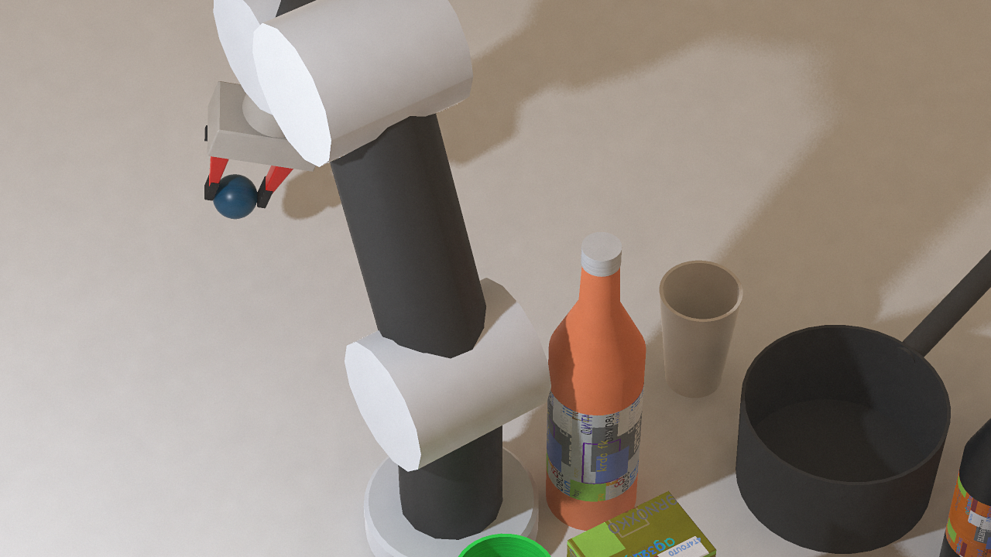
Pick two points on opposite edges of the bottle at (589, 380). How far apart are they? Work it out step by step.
Real size ~ 7.3 cm
Edges: (550, 378), (644, 384)
Size in the image = sqrt((644 - 550)**2 + (384 - 378)**2) = 94 px
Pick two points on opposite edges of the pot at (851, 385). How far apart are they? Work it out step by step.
Real size ~ 16.5 cm
Edges: (755, 358), (950, 414)
Size in the image = sqrt((950 - 755)**2 + (414 - 358)**2) = 203 px
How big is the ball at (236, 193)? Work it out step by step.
Real size ~ 3.8 cm
Edges: (229, 217), (243, 176)
Size in the image = sqrt((243 - 229)**2 + (217 - 176)**2) = 43 px
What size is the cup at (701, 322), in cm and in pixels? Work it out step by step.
Real size ~ 12.2 cm
Edges: (701, 261), (701, 397)
Size in the image = 397 - 261 = 136 px
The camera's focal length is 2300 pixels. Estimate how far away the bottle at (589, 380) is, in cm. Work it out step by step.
Depth = focal length * real size / size in the image = 2300 * 7.3 / 94 = 178.6 cm
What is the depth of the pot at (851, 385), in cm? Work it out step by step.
Depth = focal length * real size / size in the image = 2300 * 16.5 / 203 = 186.9 cm
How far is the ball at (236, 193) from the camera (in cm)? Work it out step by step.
Depth = focal length * real size / size in the image = 2300 * 3.8 / 43 = 203.3 cm
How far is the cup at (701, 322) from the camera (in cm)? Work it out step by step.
Depth = focal length * real size / size in the image = 2300 * 12.2 / 136 = 206.3 cm
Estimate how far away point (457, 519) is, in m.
1.835
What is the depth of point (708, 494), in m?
1.929
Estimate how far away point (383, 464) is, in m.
1.908
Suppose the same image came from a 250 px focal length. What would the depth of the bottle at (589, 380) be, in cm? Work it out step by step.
Depth = focal length * real size / size in the image = 250 * 7.3 / 94 = 19.4 cm
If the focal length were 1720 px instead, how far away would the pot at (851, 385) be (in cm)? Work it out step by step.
Depth = focal length * real size / size in the image = 1720 * 16.5 / 203 = 139.8 cm
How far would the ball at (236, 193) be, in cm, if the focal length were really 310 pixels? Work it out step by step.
Depth = focal length * real size / size in the image = 310 * 3.8 / 43 = 27.4 cm
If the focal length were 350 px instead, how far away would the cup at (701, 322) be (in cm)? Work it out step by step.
Depth = focal length * real size / size in the image = 350 * 12.2 / 136 = 31.4 cm
